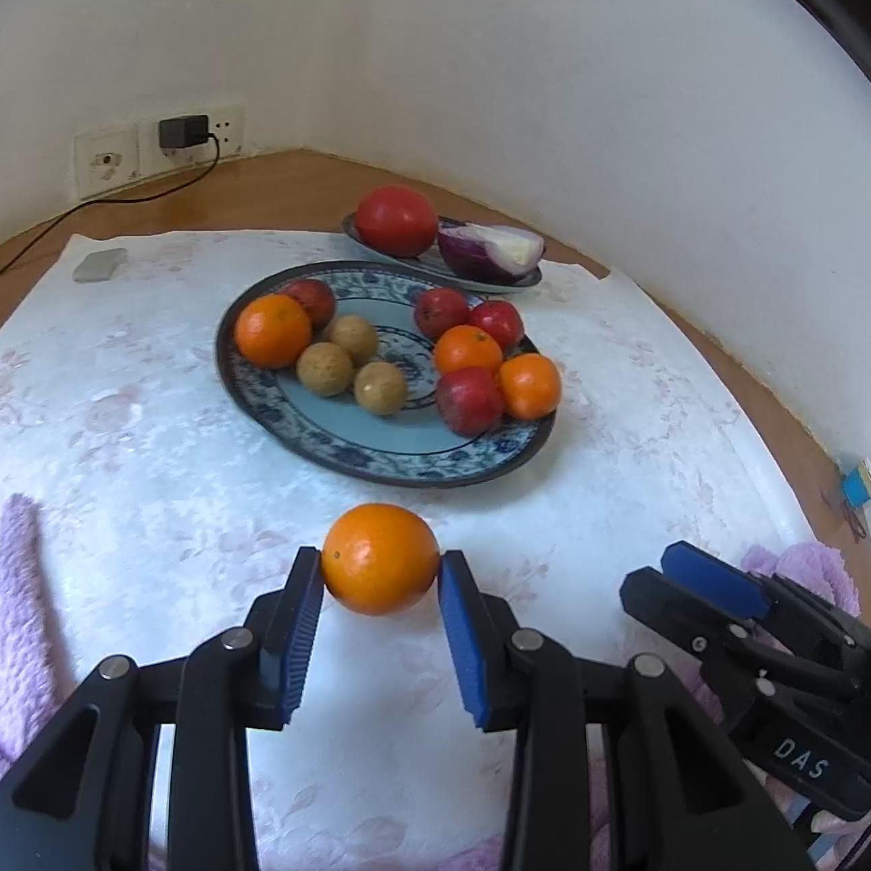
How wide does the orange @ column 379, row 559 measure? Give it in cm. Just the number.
3.3
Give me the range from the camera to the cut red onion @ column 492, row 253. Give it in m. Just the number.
0.251
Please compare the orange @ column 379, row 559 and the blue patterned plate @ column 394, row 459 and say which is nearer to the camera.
orange
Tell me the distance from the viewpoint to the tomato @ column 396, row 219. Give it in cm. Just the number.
27.2
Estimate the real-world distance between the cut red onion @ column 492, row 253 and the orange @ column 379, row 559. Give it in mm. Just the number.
233
